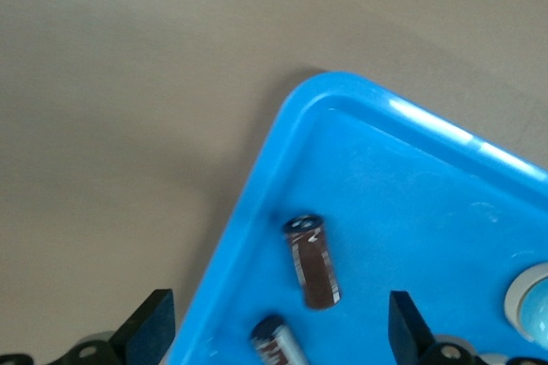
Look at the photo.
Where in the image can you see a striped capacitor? x=281, y=350
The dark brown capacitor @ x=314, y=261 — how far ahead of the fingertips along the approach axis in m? 0.081 metres along the approach axis.
